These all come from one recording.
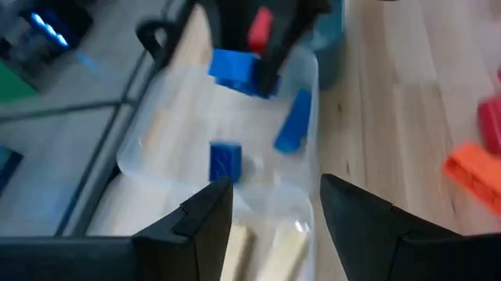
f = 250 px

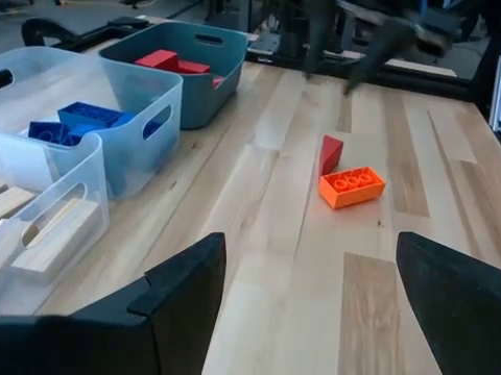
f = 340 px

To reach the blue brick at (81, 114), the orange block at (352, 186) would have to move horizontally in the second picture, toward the left.
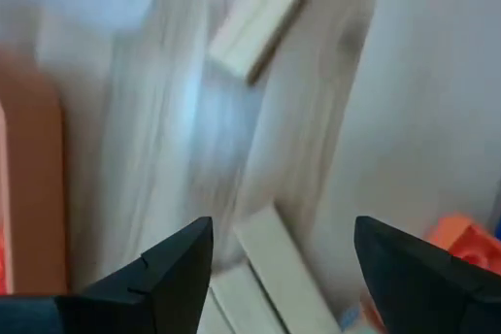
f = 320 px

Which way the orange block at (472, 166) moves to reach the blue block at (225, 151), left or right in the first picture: left.
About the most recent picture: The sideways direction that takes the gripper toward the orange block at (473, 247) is right.
